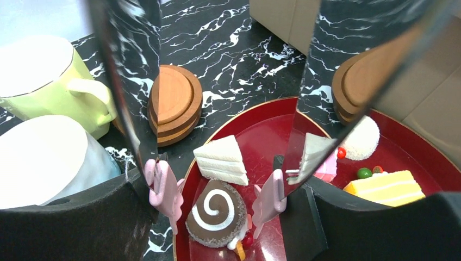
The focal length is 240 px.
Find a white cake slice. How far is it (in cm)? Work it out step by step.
Pixel: (218, 155)
Opposite edges: (213, 141), (226, 181)
Apparent span = sqrt((226 - 213)**2 + (181 - 141)**2) = 42 px
Real span ~ 4.2 cm
Depth = focal length * real span / apparent span = 240 * 4.2 / 42 = 24.0 cm
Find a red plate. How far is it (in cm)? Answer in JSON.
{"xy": [260, 127], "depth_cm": 30.4}
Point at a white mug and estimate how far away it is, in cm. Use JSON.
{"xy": [56, 162], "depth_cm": 19.2}
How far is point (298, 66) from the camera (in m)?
0.367
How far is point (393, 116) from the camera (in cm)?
28.8
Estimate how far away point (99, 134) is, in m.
0.292
